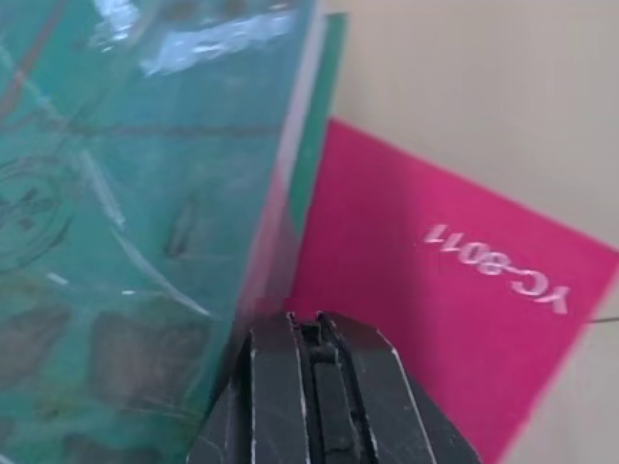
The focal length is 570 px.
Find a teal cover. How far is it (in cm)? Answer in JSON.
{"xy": [13, 259], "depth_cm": 11.0}
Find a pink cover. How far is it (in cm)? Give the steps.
Location: (449, 284)
Opposite edges: (302, 244), (562, 364)
Size in pixels = √((562 − 302)² + (364 − 244)²) = 286 px
Real size ≈ 5.1 cm
Depth = focal length × real size / size in pixels = 570 × 5.1 / 286 = 10.2 cm
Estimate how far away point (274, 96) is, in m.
0.113
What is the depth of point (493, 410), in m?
0.098
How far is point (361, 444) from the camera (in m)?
0.064
